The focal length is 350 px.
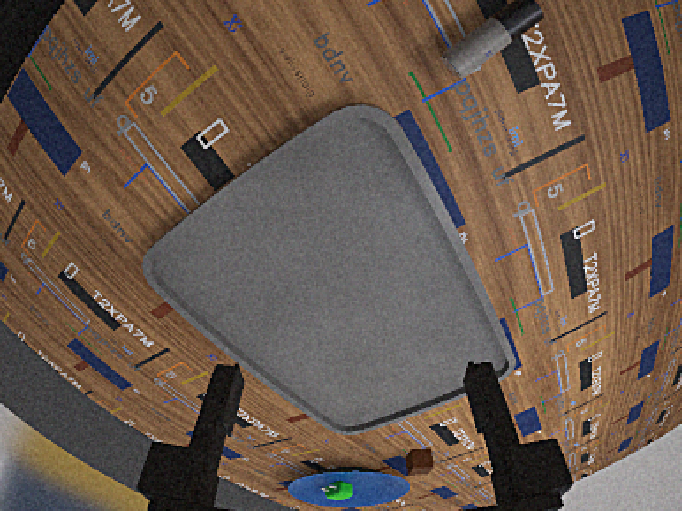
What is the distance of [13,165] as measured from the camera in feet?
0.657

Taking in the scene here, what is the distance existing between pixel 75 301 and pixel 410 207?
322 mm

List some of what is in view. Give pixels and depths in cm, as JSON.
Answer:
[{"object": "battery", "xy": [492, 36], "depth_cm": 15.1}, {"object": "plate", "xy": [361, 483], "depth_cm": 49.6}, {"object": "cube", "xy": [419, 462], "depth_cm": 41.1}, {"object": "tray", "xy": [336, 276], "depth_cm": 25.8}]

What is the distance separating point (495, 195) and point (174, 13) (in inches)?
9.27

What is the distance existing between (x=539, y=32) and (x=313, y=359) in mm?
309

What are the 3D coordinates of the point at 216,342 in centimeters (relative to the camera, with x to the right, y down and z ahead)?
(-10.8, 7.4, 28.8)

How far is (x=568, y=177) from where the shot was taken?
21.2 centimetres

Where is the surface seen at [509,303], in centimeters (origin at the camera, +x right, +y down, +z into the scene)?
(14.4, 4.0, 27.8)

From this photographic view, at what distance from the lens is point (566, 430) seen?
1.434 feet

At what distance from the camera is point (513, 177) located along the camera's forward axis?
215 millimetres

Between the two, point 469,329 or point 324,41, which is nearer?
point 324,41

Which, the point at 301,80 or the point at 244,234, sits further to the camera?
the point at 244,234

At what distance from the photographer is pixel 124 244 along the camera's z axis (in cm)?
24.5

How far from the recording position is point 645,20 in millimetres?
139

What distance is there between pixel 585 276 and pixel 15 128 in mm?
496

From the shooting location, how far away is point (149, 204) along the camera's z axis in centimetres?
22.7

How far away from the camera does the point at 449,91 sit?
0.610 ft

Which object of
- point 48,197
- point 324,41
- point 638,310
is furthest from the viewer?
point 638,310
